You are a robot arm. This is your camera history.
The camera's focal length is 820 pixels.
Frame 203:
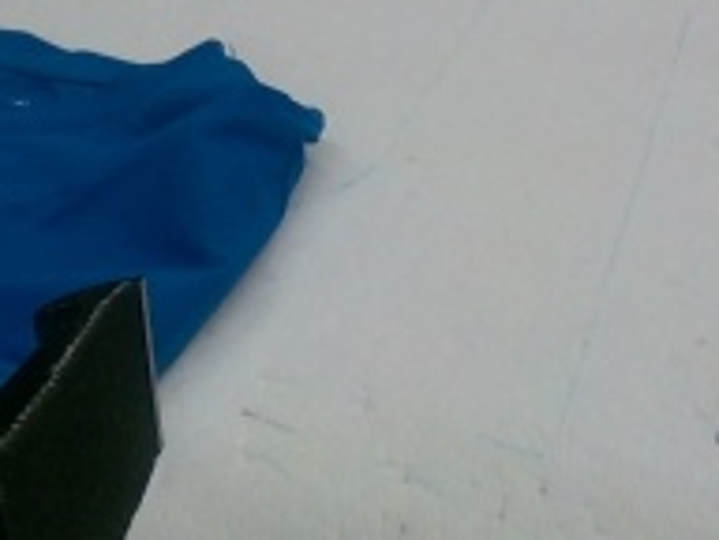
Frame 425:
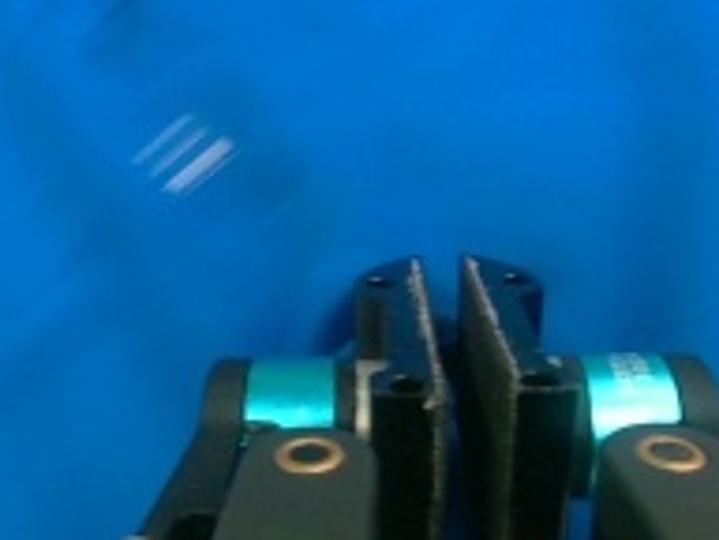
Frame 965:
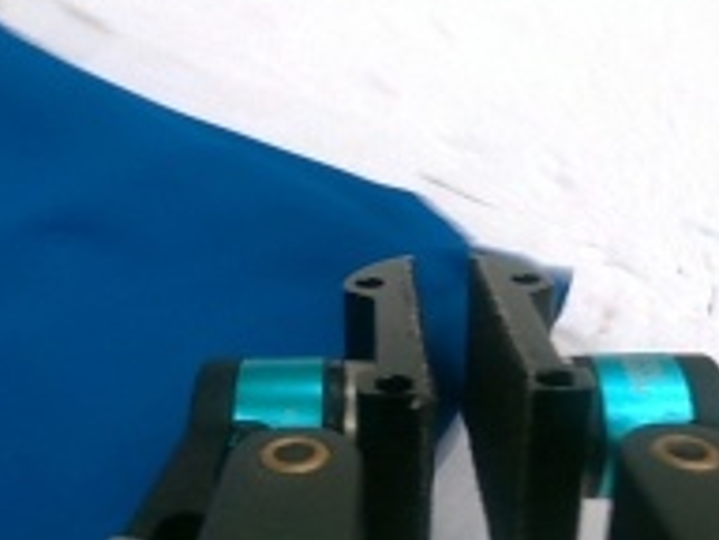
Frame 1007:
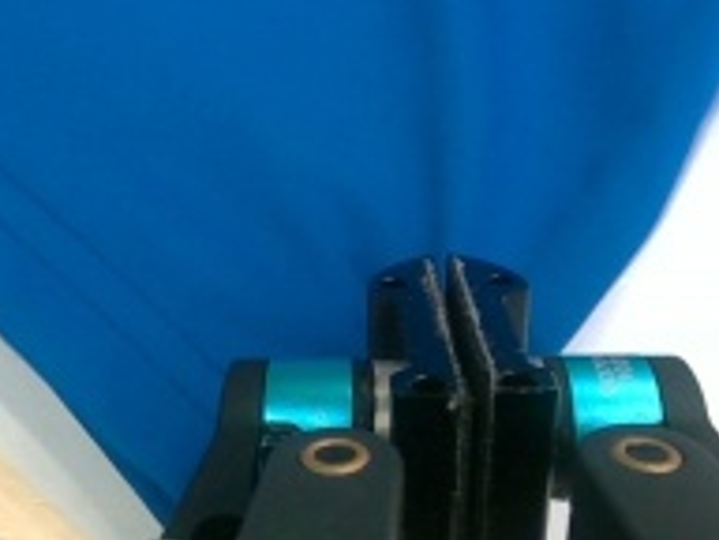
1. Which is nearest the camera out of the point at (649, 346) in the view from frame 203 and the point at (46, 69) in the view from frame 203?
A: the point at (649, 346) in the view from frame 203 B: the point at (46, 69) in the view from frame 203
A: the point at (649, 346) in the view from frame 203
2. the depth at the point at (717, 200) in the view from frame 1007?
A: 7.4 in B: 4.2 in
A: 7.4 in
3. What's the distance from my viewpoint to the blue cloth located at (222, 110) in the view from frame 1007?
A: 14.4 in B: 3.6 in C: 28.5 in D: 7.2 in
D: 7.2 in
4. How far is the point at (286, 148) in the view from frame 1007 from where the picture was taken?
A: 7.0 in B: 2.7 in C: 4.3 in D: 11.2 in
A: 7.0 in
